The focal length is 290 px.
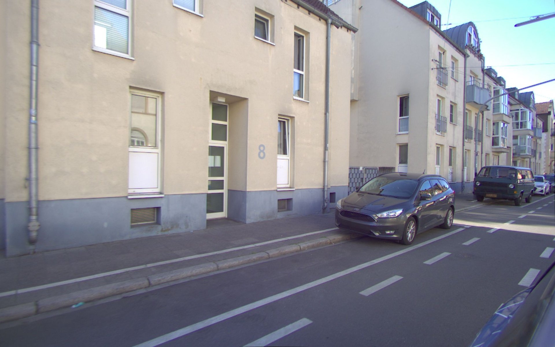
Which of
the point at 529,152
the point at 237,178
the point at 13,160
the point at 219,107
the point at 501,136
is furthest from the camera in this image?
the point at 529,152

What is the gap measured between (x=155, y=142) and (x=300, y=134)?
439cm

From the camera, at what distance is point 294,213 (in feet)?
29.2

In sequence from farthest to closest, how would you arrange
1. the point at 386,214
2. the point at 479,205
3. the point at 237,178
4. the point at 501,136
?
the point at 501,136
the point at 479,205
the point at 237,178
the point at 386,214

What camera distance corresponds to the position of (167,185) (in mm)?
6381

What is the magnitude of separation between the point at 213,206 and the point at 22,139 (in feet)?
17.2

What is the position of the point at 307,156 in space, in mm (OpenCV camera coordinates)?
(1081, -423, 9289)

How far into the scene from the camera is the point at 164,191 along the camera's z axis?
632 centimetres

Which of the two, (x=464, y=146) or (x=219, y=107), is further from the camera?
(x=464, y=146)

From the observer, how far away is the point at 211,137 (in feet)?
26.7

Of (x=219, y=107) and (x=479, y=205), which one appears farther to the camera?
(x=479, y=205)

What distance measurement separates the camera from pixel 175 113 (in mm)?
6460

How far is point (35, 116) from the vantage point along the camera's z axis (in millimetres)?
4750

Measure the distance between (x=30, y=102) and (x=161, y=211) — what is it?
2942 millimetres

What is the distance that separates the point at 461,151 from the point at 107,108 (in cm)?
2027

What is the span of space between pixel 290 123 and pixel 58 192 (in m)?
6.16

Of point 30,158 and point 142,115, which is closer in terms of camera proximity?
point 30,158

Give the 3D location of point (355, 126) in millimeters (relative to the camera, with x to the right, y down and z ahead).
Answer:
(5398, -2756, 18913)

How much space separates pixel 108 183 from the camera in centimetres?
562

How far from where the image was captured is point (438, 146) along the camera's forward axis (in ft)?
55.0

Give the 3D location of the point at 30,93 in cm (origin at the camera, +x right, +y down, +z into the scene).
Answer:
(-404, -122, 477)

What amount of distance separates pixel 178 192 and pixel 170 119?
1587 mm

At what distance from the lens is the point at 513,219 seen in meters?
9.34
